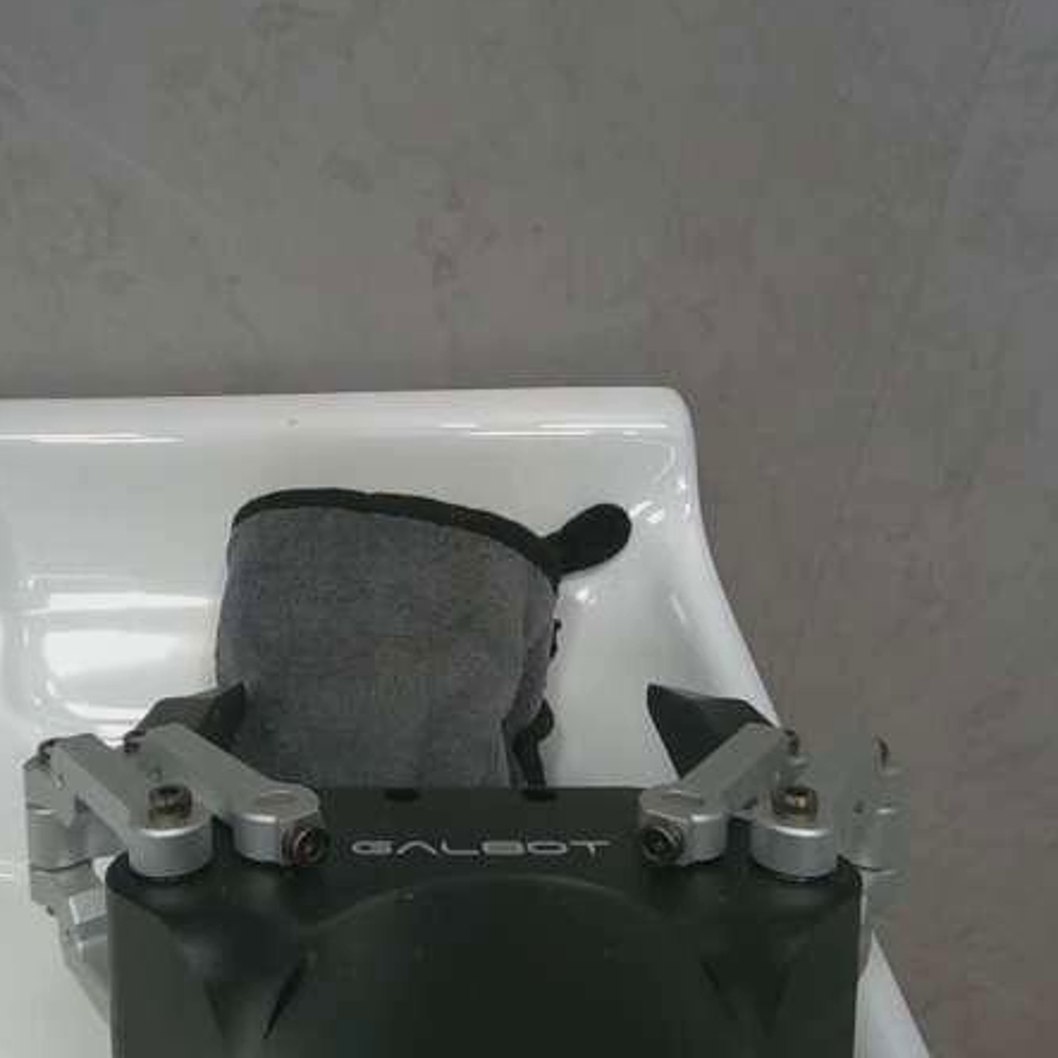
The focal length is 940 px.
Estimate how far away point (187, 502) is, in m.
0.294
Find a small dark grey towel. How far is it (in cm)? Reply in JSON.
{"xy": [390, 629], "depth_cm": 23.5}
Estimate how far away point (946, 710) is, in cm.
43.8
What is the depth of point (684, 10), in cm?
25.5
